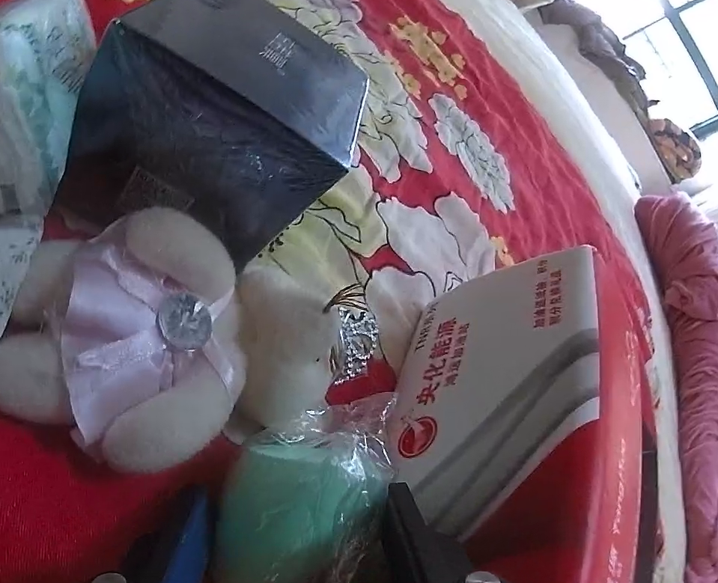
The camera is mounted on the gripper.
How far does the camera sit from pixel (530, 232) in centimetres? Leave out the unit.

37.1

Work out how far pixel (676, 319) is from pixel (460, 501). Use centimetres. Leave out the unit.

102.4

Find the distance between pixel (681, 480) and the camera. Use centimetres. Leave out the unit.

60.8

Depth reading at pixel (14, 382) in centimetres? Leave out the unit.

8.5

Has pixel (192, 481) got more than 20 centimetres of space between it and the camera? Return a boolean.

false

